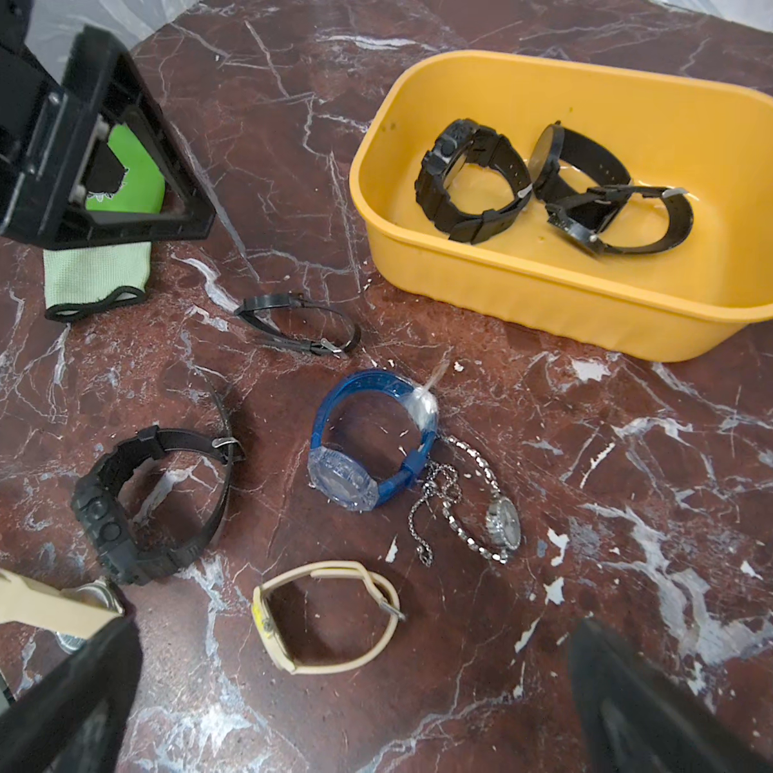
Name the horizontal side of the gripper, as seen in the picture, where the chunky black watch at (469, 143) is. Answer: right
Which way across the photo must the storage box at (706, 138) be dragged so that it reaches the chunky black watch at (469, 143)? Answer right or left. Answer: left
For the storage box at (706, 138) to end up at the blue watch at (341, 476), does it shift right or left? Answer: left
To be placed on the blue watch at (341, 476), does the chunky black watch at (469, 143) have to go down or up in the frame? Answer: down
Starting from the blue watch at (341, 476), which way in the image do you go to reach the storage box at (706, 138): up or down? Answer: up
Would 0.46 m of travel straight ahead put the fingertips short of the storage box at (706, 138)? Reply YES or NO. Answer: NO
